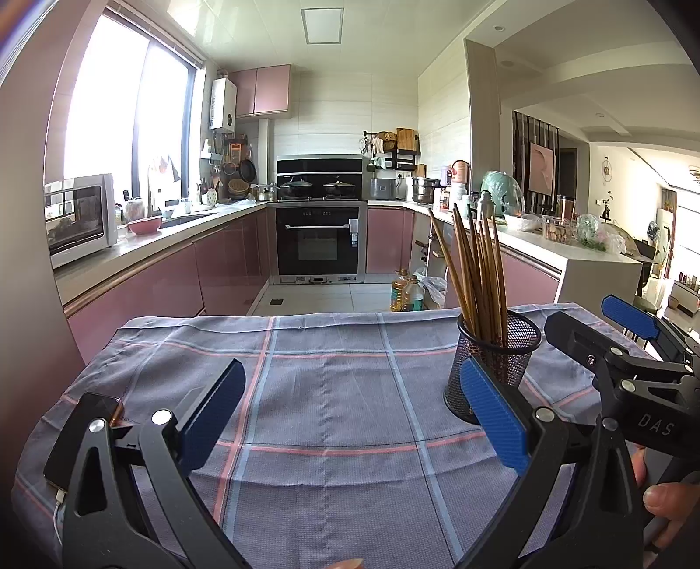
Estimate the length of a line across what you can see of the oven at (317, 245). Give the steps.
Real span ≈ 77.2 cm
Opposite edges: (317, 201), (318, 283)
Span in pixels = √((318 - 317)² + (283 - 201)²) = 82 px
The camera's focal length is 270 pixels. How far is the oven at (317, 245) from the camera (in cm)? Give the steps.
Distance = focal length × real span / span in pixels = 270 × 77.2 / 82 = 254.2 cm
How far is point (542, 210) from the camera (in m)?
3.01
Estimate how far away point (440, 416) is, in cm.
24.6
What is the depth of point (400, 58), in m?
1.93
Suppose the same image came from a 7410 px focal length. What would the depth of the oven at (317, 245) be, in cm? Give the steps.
Distance = focal length × real span / span in pixels = 7410 × 77.2 / 82 = 6976.2 cm
